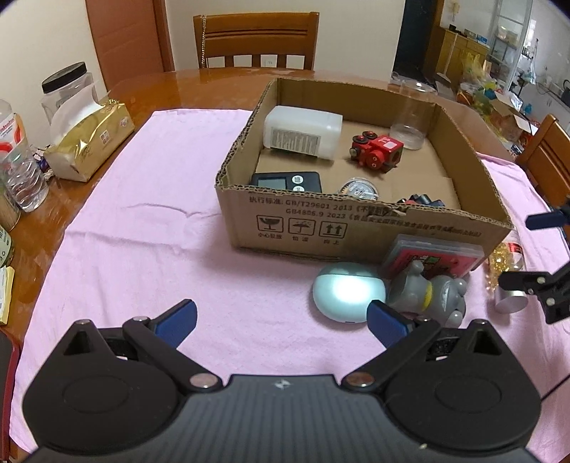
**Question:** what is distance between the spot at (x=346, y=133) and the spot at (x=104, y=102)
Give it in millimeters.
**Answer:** approximately 552 millimeters

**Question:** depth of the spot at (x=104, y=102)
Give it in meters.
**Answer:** approximately 0.459 meters

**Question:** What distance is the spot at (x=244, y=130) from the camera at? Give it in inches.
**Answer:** approximately 9.1 inches

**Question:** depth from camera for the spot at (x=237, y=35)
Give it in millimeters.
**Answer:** approximately 630 millimeters

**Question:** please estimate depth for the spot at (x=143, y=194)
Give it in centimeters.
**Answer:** approximately 27.7 centimeters

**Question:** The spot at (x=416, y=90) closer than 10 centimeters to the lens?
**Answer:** no

